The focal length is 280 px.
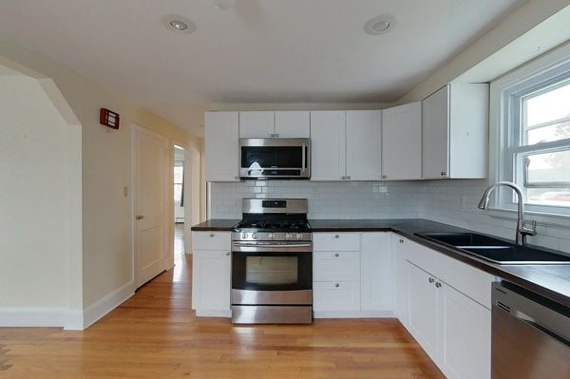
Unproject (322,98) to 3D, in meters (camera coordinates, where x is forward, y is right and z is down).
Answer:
(3.18, 0.43, -1.04)

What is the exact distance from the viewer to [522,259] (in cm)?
172

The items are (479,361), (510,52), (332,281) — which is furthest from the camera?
(332,281)

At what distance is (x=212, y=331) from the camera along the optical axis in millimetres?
2562

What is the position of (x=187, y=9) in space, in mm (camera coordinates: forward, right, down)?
(1619, -566, -1043)

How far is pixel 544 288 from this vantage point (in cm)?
109

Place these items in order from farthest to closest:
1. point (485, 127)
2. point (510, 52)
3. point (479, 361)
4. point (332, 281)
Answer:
point (332, 281)
point (485, 127)
point (510, 52)
point (479, 361)

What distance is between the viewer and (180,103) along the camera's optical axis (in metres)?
3.39

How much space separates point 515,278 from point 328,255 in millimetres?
1645

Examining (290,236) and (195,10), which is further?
(290,236)

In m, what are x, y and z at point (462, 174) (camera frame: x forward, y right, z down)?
(2.30, 1.46, -0.13)

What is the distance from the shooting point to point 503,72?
6.86 feet

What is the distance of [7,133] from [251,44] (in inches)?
95.1

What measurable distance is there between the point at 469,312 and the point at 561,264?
503mm

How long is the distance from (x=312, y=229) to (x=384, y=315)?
1.14m

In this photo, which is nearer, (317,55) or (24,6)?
(24,6)

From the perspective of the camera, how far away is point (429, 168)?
8.50 ft

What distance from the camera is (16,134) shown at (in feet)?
8.36

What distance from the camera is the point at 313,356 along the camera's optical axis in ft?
7.12

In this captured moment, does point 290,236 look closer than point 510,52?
No

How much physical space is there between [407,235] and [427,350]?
858mm

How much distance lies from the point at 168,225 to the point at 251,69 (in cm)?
298

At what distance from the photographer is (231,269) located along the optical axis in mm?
2738
